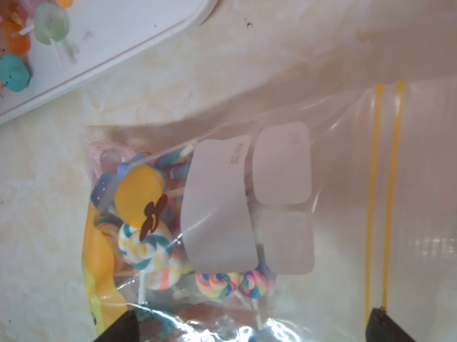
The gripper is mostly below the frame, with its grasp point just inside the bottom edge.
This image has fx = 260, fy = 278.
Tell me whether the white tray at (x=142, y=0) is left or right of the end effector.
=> Left
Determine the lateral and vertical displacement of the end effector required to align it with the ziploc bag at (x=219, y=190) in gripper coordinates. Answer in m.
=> 0.01 m to the left, then 0.04 m up
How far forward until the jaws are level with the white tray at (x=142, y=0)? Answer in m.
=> 0.11 m
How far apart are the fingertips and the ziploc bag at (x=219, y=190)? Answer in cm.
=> 5 cm
